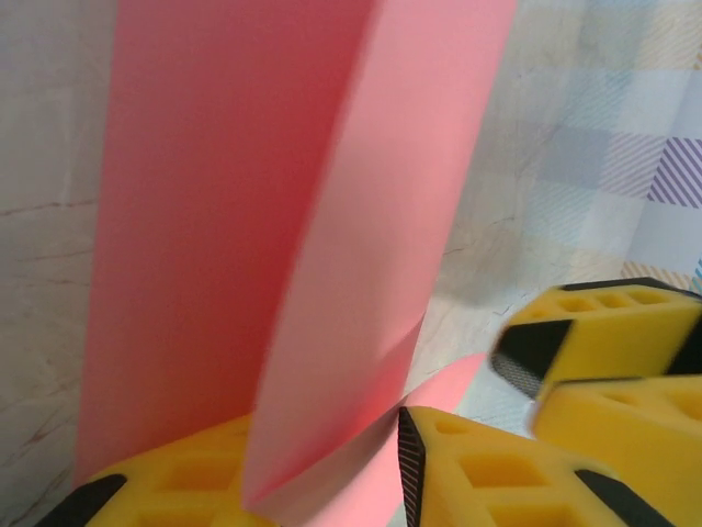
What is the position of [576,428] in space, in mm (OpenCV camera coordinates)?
(51, 36, 93)

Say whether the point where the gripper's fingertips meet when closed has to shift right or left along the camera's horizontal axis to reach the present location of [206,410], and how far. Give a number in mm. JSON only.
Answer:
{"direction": "left", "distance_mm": 26}

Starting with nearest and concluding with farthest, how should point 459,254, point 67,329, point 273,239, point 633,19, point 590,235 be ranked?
point 67,329, point 273,239, point 459,254, point 633,19, point 590,235

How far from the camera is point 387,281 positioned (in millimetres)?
96

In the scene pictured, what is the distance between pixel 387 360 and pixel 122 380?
0.06 metres

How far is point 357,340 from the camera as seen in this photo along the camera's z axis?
0.296 feet

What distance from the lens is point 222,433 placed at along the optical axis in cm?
7.6

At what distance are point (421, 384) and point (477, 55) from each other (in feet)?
0.34

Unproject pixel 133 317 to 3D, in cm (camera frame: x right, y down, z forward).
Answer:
(-3.2, 0.8, 6.5)

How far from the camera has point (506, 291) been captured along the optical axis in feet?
0.67

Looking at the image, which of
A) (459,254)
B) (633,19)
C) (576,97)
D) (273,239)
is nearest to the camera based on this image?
(273,239)

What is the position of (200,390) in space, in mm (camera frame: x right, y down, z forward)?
(-26, 23, 78)

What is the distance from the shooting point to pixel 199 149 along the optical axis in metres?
0.07

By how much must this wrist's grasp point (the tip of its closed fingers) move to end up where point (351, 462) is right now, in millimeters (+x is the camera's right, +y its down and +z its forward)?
(1, 8, 2)

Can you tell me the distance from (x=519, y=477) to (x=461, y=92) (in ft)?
0.29

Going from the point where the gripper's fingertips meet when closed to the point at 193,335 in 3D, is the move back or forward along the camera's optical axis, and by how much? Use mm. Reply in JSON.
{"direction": "back", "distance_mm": 19}

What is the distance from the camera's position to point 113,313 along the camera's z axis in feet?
0.21

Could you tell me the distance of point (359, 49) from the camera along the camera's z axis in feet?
0.27

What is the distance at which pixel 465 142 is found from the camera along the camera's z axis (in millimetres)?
122

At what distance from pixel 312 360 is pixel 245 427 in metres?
0.02

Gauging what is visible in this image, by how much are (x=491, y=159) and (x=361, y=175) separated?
0.266ft

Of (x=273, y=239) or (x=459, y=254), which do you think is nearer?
(x=273, y=239)

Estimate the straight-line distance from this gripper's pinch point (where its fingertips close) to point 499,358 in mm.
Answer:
60

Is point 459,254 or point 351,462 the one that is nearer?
point 351,462

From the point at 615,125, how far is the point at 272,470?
0.32 metres

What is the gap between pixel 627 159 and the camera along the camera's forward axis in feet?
1.18

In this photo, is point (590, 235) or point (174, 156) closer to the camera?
point (174, 156)
